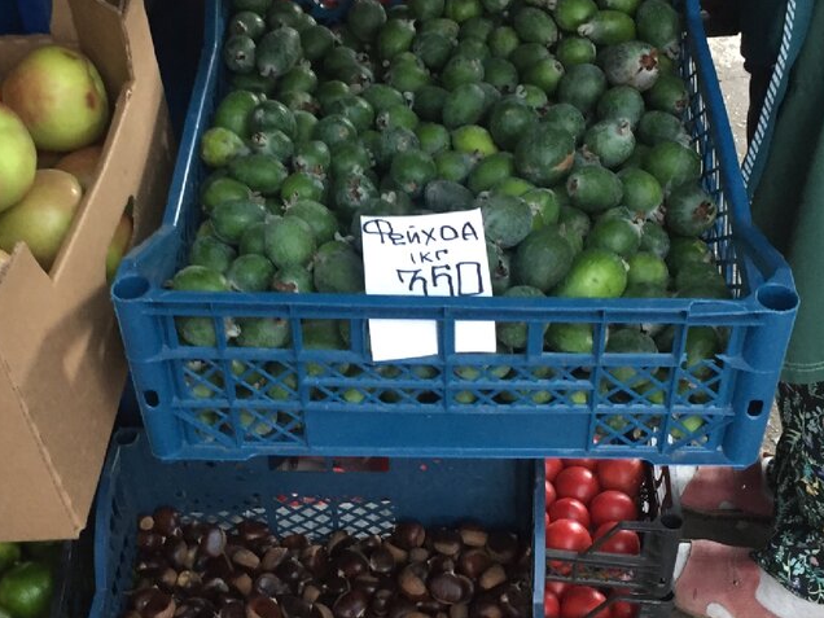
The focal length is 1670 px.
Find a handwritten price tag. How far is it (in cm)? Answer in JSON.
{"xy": [426, 275], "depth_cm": 97.9}
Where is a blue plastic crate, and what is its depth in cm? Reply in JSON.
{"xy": [448, 381], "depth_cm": 96.6}
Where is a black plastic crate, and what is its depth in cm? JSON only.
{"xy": [622, 575], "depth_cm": 137.8}
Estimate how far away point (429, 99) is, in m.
1.163
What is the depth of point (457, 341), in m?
0.958
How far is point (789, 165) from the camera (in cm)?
108.5
